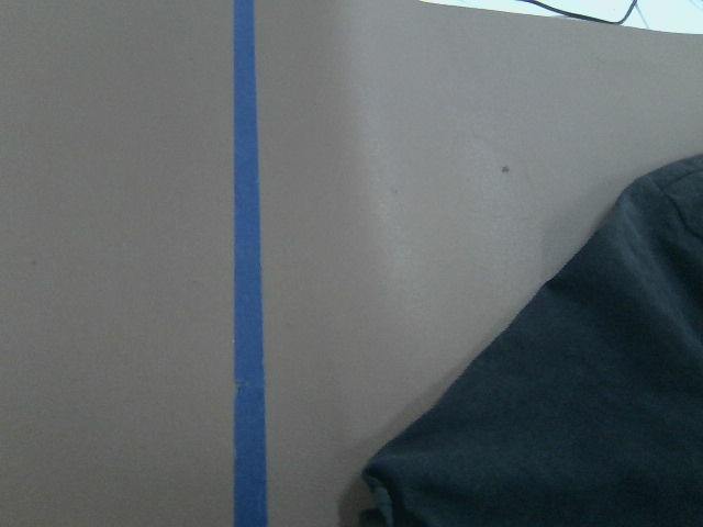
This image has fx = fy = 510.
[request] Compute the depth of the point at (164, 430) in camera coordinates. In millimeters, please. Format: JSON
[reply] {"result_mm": 162}
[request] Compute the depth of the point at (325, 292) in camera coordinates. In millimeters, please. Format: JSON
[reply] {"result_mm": 195}
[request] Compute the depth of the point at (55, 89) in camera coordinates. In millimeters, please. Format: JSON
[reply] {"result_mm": 214}
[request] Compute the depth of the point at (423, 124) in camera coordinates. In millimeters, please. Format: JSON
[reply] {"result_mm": 246}
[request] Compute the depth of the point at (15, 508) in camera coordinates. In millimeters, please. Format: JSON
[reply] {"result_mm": 145}
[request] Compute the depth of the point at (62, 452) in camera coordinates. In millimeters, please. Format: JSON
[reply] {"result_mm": 154}
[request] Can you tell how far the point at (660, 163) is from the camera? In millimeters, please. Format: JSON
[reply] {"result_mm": 268}
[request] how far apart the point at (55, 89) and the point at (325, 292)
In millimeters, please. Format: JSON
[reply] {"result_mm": 144}
